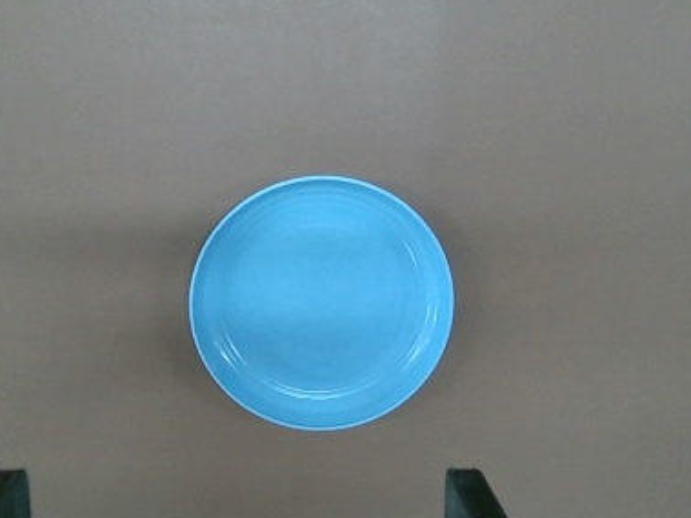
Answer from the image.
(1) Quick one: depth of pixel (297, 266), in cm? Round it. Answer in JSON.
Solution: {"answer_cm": 54}
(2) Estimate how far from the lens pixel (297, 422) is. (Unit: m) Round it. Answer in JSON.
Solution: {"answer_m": 0.54}
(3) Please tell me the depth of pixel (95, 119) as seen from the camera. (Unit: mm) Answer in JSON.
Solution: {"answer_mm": 499}
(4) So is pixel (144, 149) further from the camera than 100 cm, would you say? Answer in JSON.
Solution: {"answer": false}
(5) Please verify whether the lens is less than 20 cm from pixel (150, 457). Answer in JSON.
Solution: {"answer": false}
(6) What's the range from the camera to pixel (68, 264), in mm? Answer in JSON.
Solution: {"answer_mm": 520}
